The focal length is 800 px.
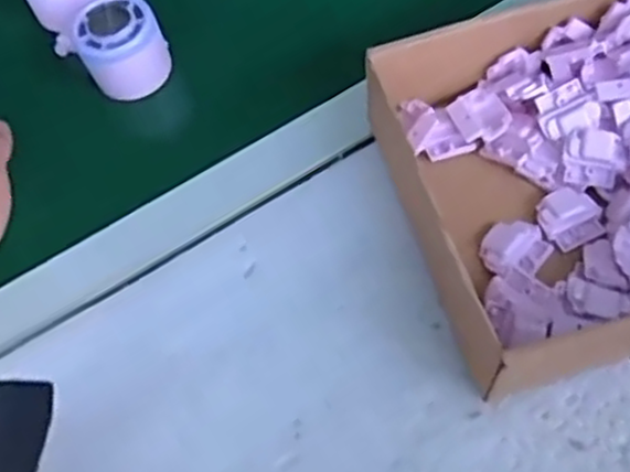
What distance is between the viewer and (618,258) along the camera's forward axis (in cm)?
44.0

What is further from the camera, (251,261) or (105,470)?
(251,261)

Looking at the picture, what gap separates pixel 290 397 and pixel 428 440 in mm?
77

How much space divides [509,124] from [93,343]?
277 millimetres

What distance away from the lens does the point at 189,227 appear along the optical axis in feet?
1.665

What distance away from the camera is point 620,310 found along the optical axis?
0.440 meters

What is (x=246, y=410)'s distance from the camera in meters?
0.447

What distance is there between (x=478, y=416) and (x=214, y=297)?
0.166 metres

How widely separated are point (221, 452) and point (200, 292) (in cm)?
9.6

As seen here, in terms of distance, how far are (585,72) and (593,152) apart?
0.184 ft

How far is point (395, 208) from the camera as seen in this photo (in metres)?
0.496

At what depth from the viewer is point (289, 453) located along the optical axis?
1.430ft

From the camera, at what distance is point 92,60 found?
1.781 feet

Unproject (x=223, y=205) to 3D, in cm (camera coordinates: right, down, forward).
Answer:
(-5.7, -2.1, 51.2)

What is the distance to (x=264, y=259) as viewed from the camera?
1.639 ft

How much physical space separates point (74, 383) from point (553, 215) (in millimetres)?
284

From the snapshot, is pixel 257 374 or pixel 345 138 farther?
pixel 345 138

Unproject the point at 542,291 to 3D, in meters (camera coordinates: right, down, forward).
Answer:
(0.127, 0.030, 0.444)

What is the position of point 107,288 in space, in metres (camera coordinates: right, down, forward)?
(-0.120, 0.028, 0.487)

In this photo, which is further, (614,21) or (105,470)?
(614,21)

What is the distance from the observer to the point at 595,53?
468mm
